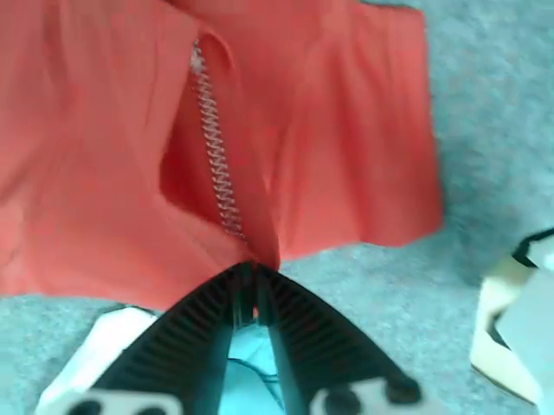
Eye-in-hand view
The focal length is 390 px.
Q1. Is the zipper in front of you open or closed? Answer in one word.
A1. Open

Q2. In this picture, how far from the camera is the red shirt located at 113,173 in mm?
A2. About 190 millimetres.

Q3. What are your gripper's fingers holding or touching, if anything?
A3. My fingertips are at the edge of the red fabric, near the end of the zipper.

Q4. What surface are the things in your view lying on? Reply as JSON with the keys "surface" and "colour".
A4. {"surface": "carpet", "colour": "blue-grey"}

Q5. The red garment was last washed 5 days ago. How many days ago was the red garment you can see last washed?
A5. 5 days ago

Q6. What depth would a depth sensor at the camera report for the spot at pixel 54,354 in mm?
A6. About 260 millimetres.

